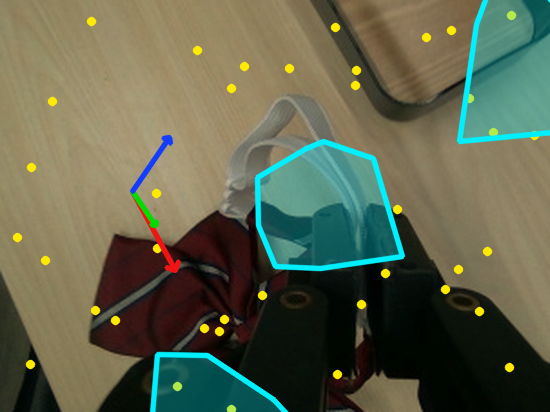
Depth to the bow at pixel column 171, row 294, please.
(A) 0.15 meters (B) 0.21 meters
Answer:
B
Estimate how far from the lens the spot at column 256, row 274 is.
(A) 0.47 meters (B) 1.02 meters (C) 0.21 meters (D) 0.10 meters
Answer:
C
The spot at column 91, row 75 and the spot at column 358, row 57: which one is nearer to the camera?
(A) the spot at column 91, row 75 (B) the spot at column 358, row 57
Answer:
B
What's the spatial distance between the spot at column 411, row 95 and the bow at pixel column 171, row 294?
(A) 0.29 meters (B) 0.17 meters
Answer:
B
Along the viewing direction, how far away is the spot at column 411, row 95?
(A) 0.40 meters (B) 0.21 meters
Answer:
B
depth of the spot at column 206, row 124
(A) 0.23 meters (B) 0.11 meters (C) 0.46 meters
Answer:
A
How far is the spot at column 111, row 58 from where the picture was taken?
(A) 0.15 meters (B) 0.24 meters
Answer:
B
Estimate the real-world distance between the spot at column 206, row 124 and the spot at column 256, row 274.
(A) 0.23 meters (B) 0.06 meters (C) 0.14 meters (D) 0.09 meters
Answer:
D
